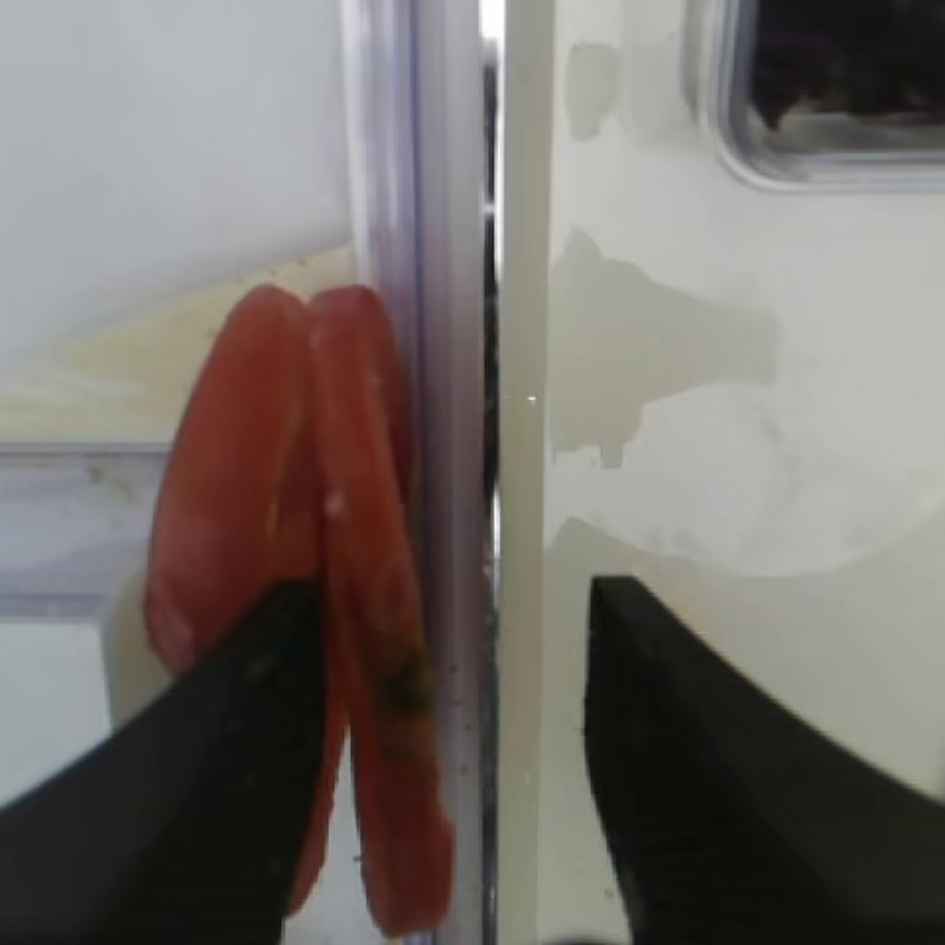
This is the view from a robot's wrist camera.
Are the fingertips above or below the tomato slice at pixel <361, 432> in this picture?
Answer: below
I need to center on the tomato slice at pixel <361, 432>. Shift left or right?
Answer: left
